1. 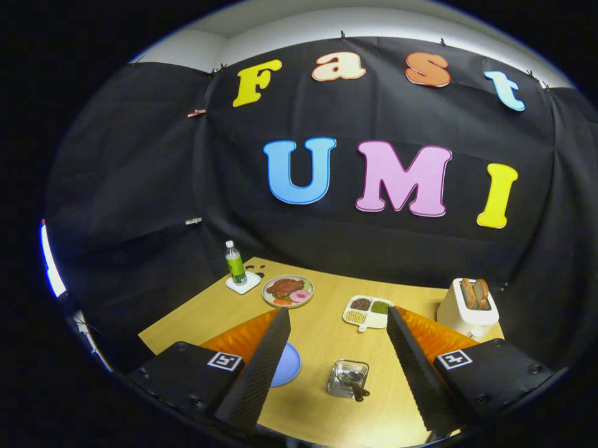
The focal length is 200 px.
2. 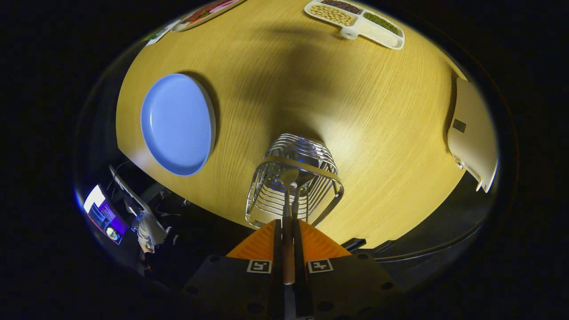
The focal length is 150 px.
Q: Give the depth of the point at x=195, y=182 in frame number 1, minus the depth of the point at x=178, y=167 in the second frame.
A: 0.863 metres
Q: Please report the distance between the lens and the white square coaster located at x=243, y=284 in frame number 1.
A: 0.820 metres
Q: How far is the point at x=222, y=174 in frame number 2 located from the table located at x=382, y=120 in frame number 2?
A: 0.284 metres
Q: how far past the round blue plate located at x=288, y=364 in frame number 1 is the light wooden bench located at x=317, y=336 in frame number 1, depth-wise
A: 0.116 metres
